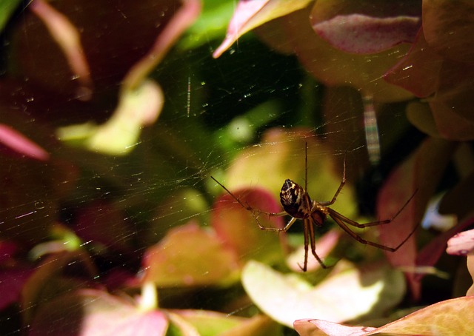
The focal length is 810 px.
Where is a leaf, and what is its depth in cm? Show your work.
Pixel: (324, 295)
Opposite edges: (245, 289), (404, 292)
Span in the image = sqrt((404 - 245)**2 + (292 - 289)**2) = 159 px
Actual span ~ 1.7 cm
Distance from the camera = focal length * actual span / span in the image = 810 * 1.7 / 159 = 8.7 cm
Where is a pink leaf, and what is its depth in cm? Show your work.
Pixel: (367, 32)
Opposite edges: (317, 32), (416, 31)
Span in the image = sqrt((416 - 317)**2 + (32 - 31)**2) = 99 px
Actual span ~ 1.0 cm
Distance from the camera = focal length * actual span / span in the image = 810 * 1.0 / 99 = 8.2 cm
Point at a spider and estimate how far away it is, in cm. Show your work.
Pixel: (316, 214)
Opposite edges: (211, 177), (409, 237)
Span in the image = sqrt((409 - 211)**2 + (237 - 177)**2) = 207 px
Actual span ~ 2.5 cm
Distance from the camera = focal length * actual span / span in the image = 810 * 2.5 / 207 = 9.8 cm
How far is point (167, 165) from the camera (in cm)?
9.0
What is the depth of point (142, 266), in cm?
8.7
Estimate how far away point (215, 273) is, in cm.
8.8
